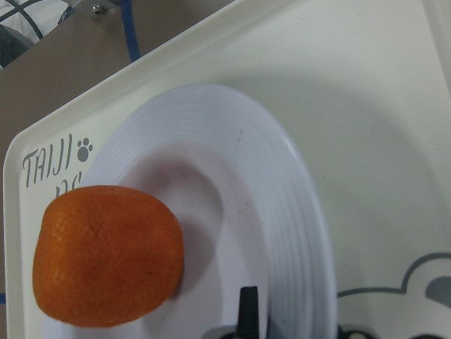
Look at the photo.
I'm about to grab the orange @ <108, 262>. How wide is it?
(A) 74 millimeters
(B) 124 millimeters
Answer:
(A) 74 millimeters
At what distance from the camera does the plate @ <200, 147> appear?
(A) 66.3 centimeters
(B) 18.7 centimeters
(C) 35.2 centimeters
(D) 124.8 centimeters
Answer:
(B) 18.7 centimeters
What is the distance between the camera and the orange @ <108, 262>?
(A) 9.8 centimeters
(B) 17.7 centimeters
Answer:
(B) 17.7 centimeters
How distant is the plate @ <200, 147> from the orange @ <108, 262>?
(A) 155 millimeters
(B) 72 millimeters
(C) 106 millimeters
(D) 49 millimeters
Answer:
(B) 72 millimeters
